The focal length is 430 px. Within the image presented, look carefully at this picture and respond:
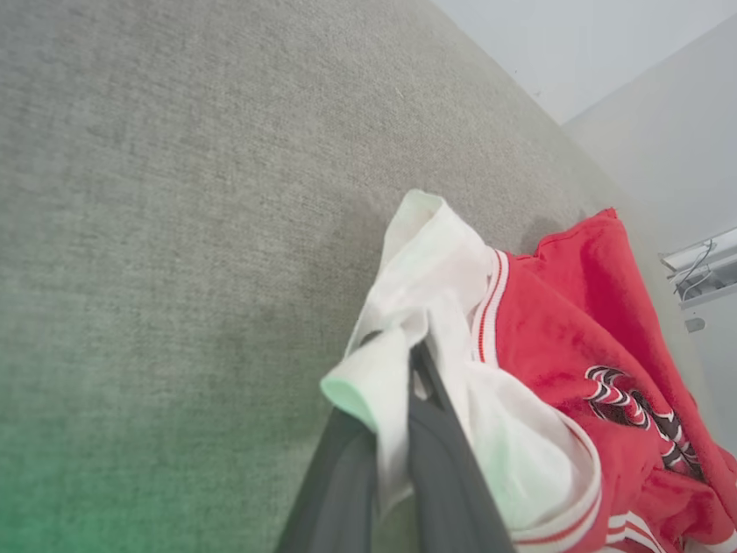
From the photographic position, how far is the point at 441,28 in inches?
12.12

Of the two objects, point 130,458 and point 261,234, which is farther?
point 261,234

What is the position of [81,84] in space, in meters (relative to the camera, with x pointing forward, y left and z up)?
(0.128, 0.084, 0.056)

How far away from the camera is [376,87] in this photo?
8.50 inches

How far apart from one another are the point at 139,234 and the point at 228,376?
0.046 m

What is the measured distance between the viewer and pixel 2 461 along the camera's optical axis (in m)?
0.090

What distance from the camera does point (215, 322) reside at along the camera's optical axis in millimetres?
125

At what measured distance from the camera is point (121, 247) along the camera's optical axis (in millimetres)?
118

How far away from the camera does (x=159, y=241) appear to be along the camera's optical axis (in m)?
0.124

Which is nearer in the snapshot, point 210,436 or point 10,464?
point 10,464

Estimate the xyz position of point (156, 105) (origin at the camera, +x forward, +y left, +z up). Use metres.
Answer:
(0.140, 0.067, 0.054)

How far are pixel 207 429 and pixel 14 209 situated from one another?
71mm

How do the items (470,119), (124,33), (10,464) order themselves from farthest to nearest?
(470,119)
(124,33)
(10,464)

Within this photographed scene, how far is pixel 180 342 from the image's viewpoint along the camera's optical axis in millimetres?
118

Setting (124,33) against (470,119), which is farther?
(470,119)

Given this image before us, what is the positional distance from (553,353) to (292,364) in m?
0.130

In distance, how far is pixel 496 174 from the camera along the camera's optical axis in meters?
0.261

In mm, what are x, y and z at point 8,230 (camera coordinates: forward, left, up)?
(104, 85, 11)

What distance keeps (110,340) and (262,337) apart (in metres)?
0.039

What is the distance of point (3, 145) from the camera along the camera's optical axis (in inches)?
4.33

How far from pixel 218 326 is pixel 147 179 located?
48 millimetres

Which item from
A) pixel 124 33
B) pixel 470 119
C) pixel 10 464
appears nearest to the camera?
pixel 10 464
